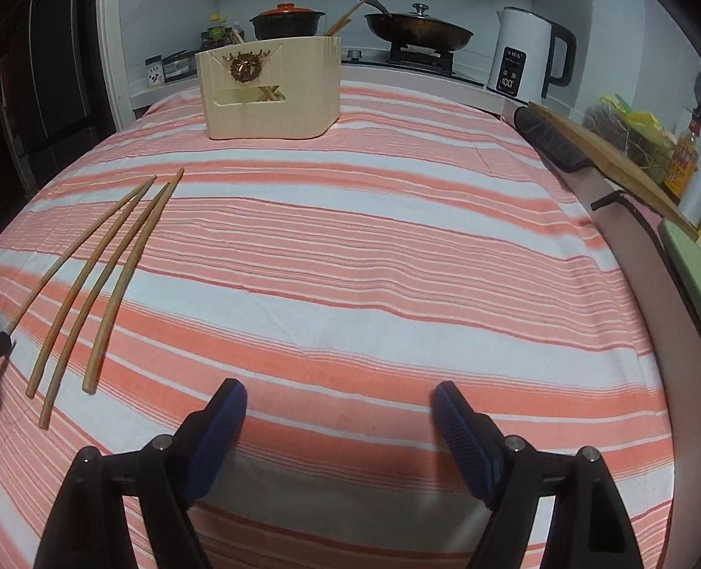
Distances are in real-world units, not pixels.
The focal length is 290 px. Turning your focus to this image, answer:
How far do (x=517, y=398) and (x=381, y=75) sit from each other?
0.639 metres

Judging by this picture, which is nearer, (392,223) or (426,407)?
(426,407)

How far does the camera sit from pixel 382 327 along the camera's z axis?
0.138 m

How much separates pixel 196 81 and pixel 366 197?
700 mm

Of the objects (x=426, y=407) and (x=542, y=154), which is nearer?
(x=426, y=407)

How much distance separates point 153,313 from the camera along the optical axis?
0.135 meters

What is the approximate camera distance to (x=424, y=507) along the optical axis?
84 millimetres

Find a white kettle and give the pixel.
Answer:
(523, 52)

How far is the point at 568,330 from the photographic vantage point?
0.139m

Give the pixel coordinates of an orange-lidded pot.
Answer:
[289,19]

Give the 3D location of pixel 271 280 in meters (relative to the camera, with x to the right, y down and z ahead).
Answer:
(-0.043, -0.002, 0.155)

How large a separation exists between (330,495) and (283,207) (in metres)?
0.181

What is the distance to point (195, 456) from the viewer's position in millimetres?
61

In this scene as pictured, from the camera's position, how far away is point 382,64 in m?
0.583

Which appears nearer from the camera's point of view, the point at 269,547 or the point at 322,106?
the point at 269,547

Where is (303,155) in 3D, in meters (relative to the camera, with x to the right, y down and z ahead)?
(-0.045, -0.129, 0.267)

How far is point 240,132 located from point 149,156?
0.131 m

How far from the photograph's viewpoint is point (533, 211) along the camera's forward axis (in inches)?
8.78

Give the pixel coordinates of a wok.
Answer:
(418, 30)

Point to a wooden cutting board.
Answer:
[599, 151]

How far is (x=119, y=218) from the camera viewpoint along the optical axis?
0.632 ft
